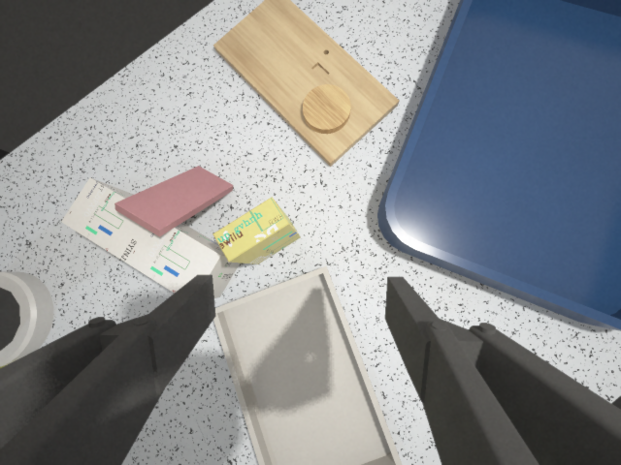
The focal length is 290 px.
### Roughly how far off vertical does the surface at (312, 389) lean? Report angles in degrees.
Approx. 90 degrees

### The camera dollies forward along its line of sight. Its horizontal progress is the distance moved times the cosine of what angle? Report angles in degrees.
Approx. 82 degrees

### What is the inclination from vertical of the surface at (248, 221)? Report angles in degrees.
Approx. 90 degrees

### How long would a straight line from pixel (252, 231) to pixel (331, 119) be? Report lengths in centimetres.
Approx. 14.4 centimetres

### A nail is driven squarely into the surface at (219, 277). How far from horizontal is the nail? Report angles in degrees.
Approx. 0 degrees

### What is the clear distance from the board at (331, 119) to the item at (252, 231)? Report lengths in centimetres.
Approx. 6.6 centimetres

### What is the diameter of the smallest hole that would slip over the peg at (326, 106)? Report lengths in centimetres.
Approx. 4.6 centimetres

